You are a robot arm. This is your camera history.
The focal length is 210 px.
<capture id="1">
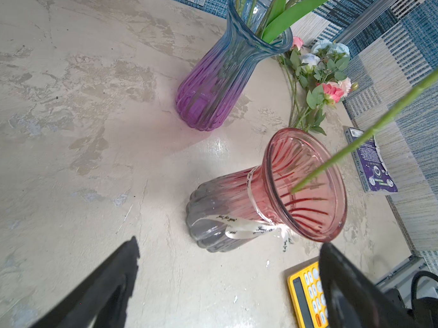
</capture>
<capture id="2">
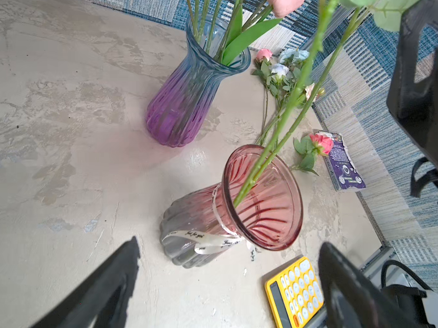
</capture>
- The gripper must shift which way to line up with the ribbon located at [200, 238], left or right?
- Left.
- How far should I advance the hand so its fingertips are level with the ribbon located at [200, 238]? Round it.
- Approx. 4 inches.
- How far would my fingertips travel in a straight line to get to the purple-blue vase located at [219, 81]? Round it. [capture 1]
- Approx. 10 inches.
